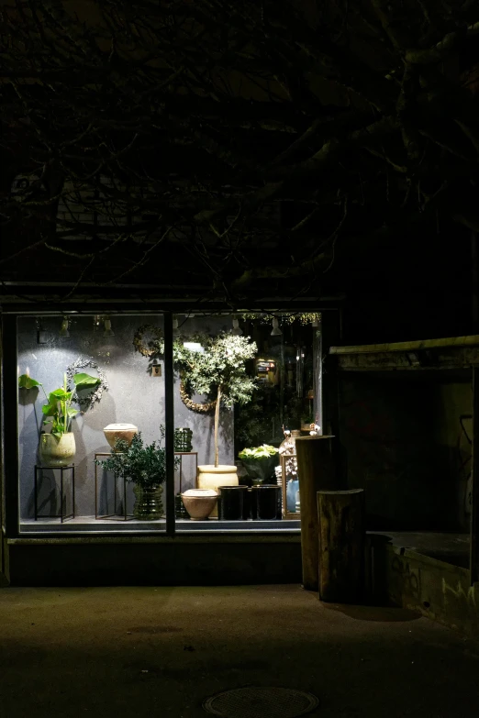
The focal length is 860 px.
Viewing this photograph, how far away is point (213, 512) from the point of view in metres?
11.6

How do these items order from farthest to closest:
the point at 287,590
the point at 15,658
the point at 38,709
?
the point at 287,590
the point at 15,658
the point at 38,709

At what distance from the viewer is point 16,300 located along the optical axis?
36.8 ft

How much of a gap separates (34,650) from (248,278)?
446 centimetres

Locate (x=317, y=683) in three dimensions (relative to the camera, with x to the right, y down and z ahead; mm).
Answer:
(642, 2689, 7090)

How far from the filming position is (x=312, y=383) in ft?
38.0

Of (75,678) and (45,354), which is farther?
(45,354)

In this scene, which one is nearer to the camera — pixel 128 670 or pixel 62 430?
pixel 128 670

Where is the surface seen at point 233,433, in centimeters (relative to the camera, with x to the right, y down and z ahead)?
(-8, 104, 1195)

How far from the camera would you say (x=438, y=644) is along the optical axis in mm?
8211

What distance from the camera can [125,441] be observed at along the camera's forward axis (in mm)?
11828

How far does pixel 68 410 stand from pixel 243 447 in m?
2.51

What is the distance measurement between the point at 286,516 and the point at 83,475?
286cm

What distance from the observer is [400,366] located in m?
9.97

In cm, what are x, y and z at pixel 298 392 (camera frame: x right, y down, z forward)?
(81, 46, 1166)

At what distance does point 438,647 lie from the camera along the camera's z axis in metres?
8.09

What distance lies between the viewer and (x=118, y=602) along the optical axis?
10180 millimetres

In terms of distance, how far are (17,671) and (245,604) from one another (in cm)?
317

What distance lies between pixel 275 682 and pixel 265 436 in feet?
16.3

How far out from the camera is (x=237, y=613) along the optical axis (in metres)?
9.52

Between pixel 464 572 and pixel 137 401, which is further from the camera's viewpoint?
pixel 137 401

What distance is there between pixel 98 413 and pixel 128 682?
524cm

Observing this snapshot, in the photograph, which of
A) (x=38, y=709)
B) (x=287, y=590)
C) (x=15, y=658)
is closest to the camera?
(x=38, y=709)
